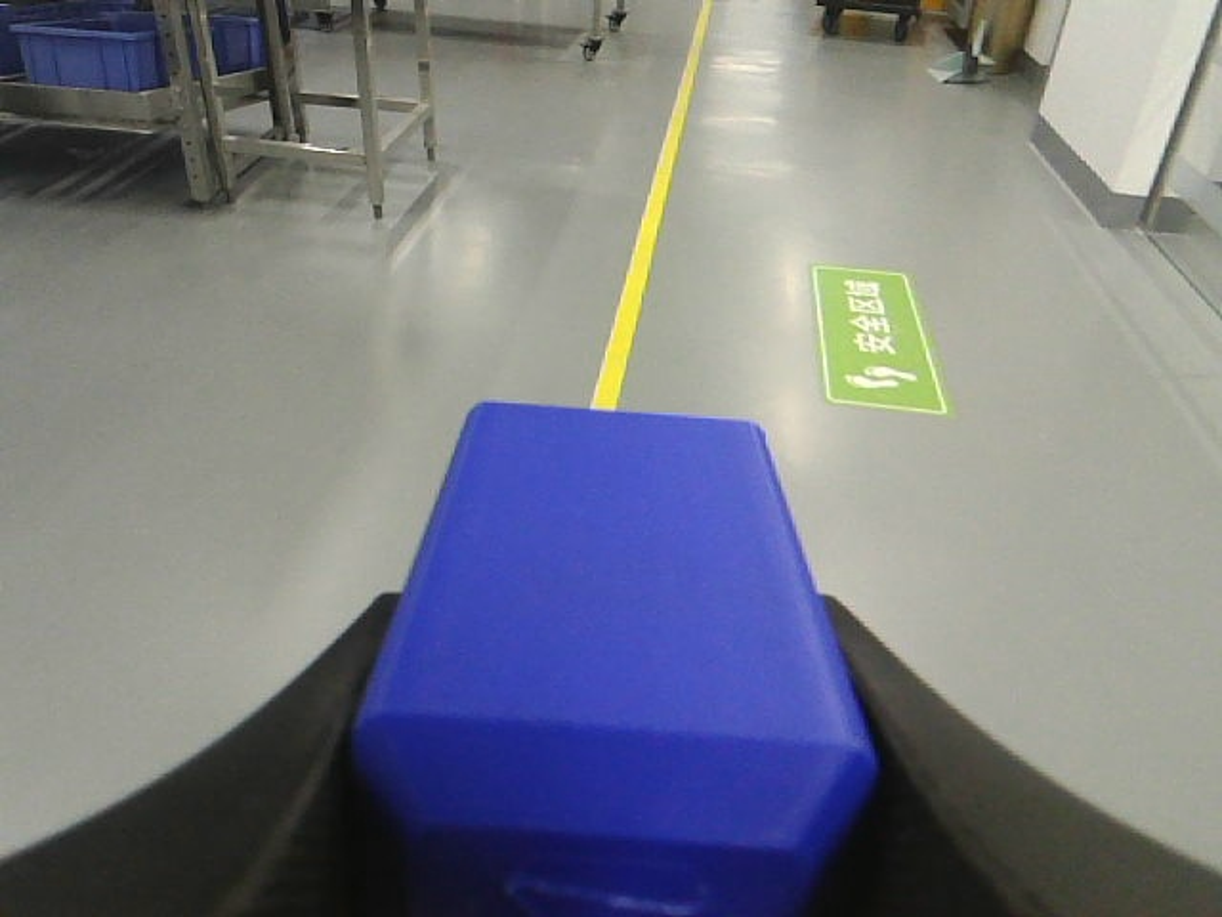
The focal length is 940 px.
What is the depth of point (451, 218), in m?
2.88
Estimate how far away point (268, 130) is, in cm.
341.9
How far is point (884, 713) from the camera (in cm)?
8.9
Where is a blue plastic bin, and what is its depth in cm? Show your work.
Position in the image: (608, 725)
Edge pixels: (379, 661), (842, 661)
Size in pixels = 842 - 379 = 463 px
True size ≈ 4.6 cm
Distance = focal length · true size / size in pixels = 940 · 4.6 / 463 = 9.3 cm
